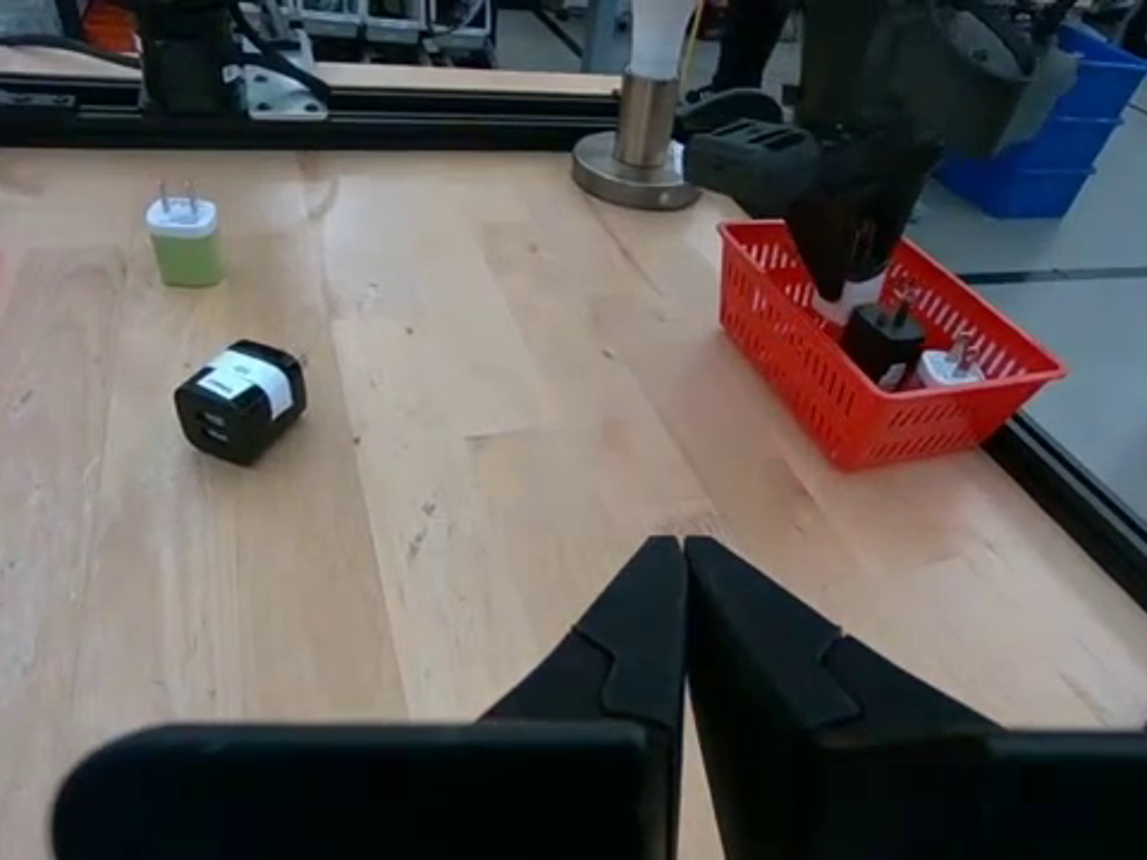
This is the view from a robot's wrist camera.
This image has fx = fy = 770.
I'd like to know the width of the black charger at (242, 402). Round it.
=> 2in
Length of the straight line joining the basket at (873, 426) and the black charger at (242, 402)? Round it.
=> 10in
